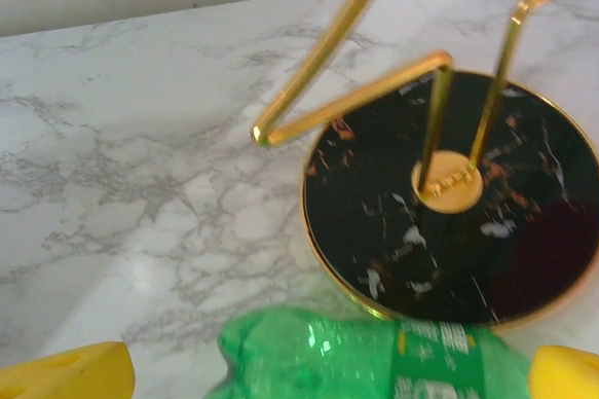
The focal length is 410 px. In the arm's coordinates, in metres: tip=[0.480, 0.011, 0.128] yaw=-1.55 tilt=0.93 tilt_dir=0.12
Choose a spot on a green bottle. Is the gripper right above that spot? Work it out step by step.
Green bottle: at (370, 391)
Spot straight below the gripper: (352, 386)
Error right in the image: about 0.007 m
Error up in the image: about -0.001 m
Image right, in the arm's axes = (cos(yaw), sin(yaw)) = (cos(-1.55), sin(-1.55)) = (0.021, -1.000)
Image up, in the arm's axes = (-sin(yaw), cos(yaw)) = (1.000, 0.021)
Move = error right * image right + error up * image up = 0.007 * (0.021, -1.000) + (-0.001) * (1.000, 0.021) = (-0.001, -0.007) m
Target = tip + move = (0.480, 0.011) + (-0.001, -0.007) = (0.479, 0.004) m
Length of the move = sqrt((-0.001)^2 + (-0.007)^2) = 0.007 m
Lined up (within 0.02 m)? 0.007 < 0.02, so yes
